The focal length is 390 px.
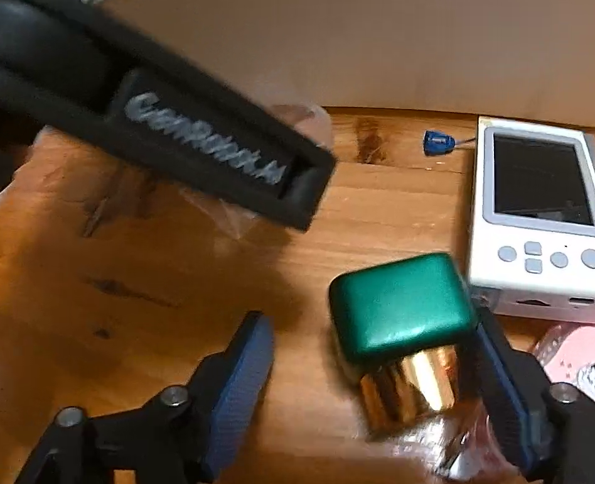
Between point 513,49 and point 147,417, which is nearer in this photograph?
point 147,417

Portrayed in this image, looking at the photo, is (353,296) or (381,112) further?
(381,112)

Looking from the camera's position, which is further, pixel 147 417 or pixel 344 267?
pixel 344 267

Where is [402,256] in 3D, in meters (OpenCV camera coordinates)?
(0.037, 0.005, 0.136)

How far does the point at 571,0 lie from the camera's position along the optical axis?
10.4 cm

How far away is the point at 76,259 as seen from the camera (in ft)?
0.52

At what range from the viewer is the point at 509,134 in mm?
128

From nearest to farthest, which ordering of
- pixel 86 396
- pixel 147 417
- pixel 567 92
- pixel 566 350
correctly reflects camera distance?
pixel 147 417 → pixel 566 350 → pixel 86 396 → pixel 567 92

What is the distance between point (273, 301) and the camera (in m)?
0.13

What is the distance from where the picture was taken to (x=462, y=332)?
0.297 feet

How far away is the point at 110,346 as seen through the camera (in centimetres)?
13.3

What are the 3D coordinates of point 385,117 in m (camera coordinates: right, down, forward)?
(0.041, -0.060, 0.178)

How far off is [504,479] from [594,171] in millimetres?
114

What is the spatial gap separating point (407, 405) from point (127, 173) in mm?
164

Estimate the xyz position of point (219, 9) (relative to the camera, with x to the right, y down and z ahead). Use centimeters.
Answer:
(-3.8, -9.9, 14.5)

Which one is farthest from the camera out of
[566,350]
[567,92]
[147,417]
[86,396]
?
[567,92]

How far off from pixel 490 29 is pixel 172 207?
0.16m

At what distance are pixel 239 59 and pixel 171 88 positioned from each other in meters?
0.13

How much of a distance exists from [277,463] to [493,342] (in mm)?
73

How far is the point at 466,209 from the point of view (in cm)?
14.2

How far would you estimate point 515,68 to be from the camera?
14.3 centimetres

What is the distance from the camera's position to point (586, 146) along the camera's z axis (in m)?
0.12

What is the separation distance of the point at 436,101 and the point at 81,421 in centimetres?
18.7
